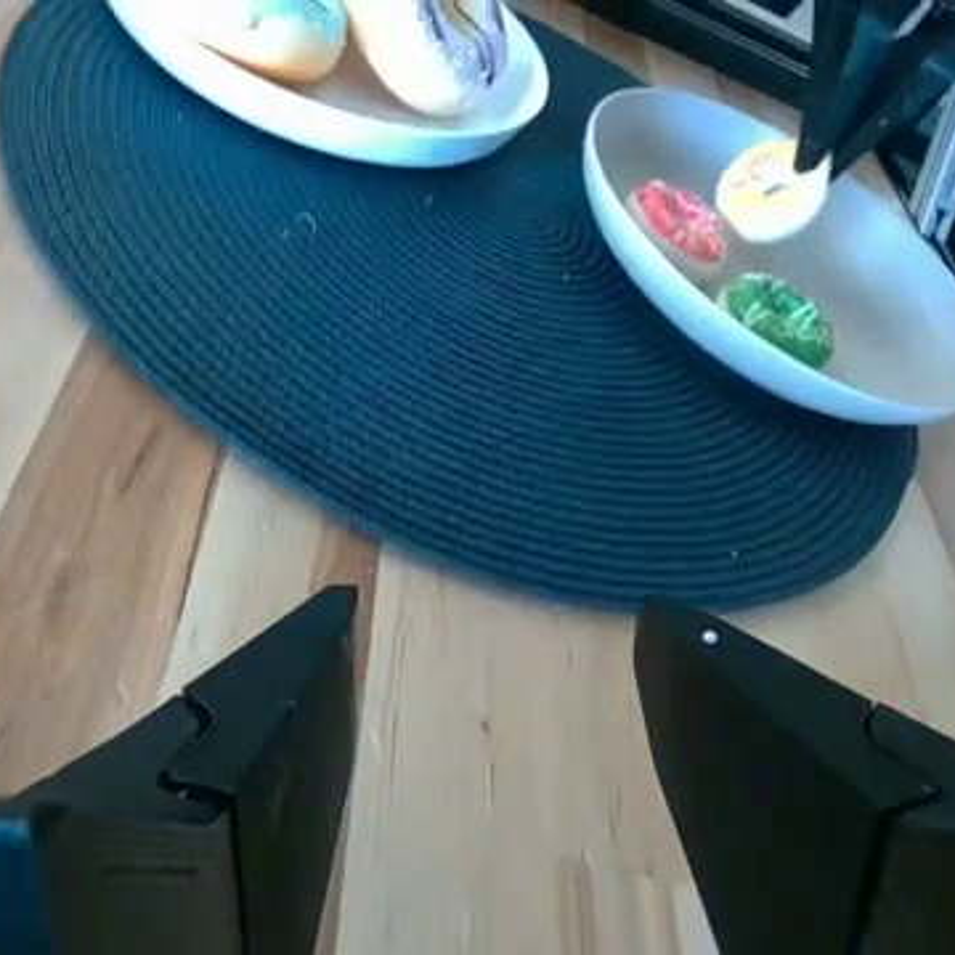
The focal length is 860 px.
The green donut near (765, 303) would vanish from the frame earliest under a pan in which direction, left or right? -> left
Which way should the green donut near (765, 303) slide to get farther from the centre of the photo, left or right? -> right
